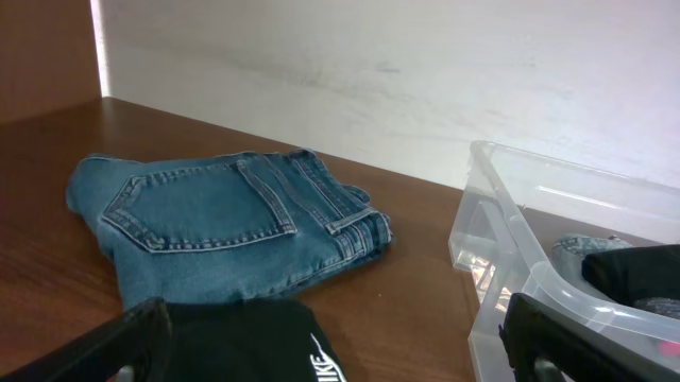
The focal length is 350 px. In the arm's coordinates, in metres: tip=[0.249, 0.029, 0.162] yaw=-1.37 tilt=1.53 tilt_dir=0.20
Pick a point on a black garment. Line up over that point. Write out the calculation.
Black garment: pixel (256, 341)
Going straight down, the gripper lands: below the image
Gap right in the image ≈ -0.030 m
Gap up in the image ≈ 0.084 m
Image right, in the arm's axes = (cos(yaw), sin(yaw)) = (cos(-1.37), sin(-1.37)) = (0.199, -0.980)
Image up, in the arm's axes = (-sin(yaw), cos(yaw)) = (0.980, 0.199)
Move = gap right · image right + gap up · image up = -0.030 · (0.199, -0.980) + 0.084 · (0.980, 0.199) = (0.076, 0.046) m
Target = tip + move = (0.249, 0.029) + (0.076, 0.046) = (0.325, 0.075) m
Length of the move = √(0.076² + 0.046²) = 0.089 m
Lined up before the move (within 0.02 m)? 0.089 ≥ 0.02, so no
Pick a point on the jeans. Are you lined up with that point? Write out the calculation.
Jeans: pixel (230, 228)
Going straight down, the gripper lands: below the image
Gap right in the image ≈ -0.078 m
Gap up in the image ≈ 0.189 m
Image right, in the arm's axes = (cos(yaw), sin(yaw)) = (cos(-1.37), sin(-1.37)) = (0.199, -0.980)
Image up, in the arm's axes = (-sin(yaw), cos(yaw)) = (0.980, 0.199)
Move = gap right · image right + gap up · image up = -0.078 · (0.199, -0.980) + 0.189 · (0.980, 0.199) = (0.170, 0.114) m
Target = tip + move = (0.249, 0.029) + (0.170, 0.114) = (0.419, 0.143) m
Length of the move = √(0.170² + 0.114²) = 0.205 m
Lined up (within 0.02 m)? 0.205 ≥ 0.02, so no
